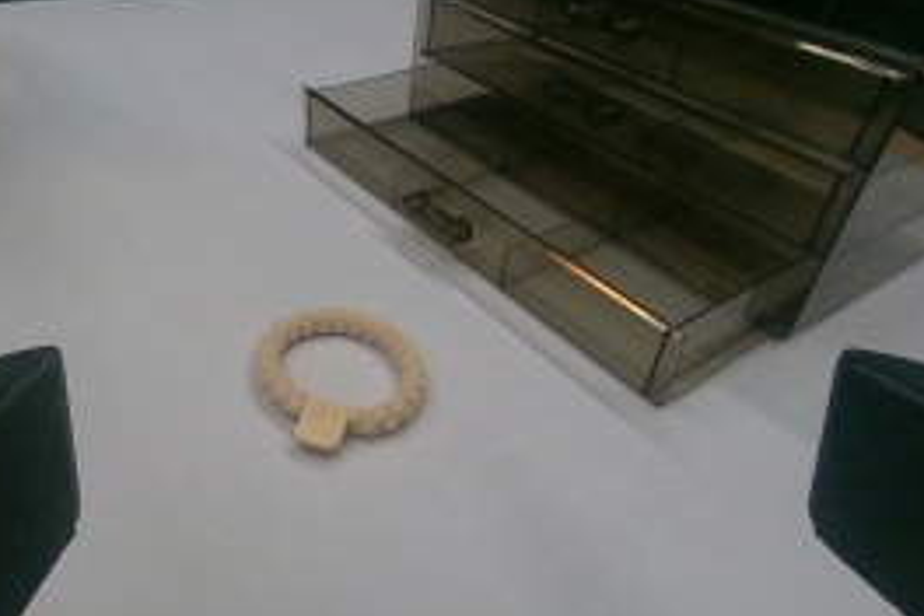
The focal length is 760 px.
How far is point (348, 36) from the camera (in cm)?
54.6
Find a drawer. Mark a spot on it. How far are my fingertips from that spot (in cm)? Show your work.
Where the fingertips would meet: at (419, 366), depth: about 11.2 cm
Drawer: at (656, 278), depth: about 30.7 cm
Forward = object depth - fingertip depth = 30.7 - 11.2 = 19.5 cm
Right of the fingertips: about 11.1 cm
Down from the fingertips: about -2.4 cm
Total distance = sqrt(forward^2 + right^2 + down^2) = sqrt(19.5^2 + 11.1^2 + (-2.4)^2) = 22.6 cm
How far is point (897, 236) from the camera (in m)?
0.295
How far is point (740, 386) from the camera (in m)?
0.263
